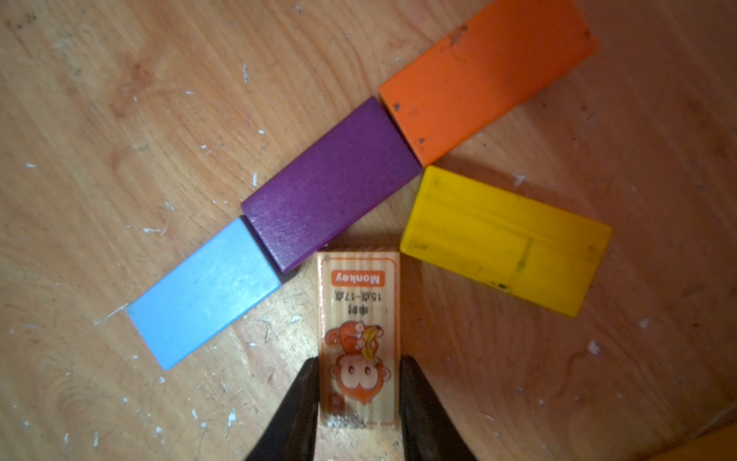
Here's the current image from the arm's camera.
- So how far away from us is point x=486, y=32 in this picture? Use cm. Roughly is fine. Return JSON.
- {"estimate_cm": 8}
- Is the camera more than 20 cm away from point x=192, y=265? Return JSON.
- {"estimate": false}
- At what distance from the camera does point x=57, y=292 appear? Use cm. Roughly is fine. Return JSON.
- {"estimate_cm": 13}
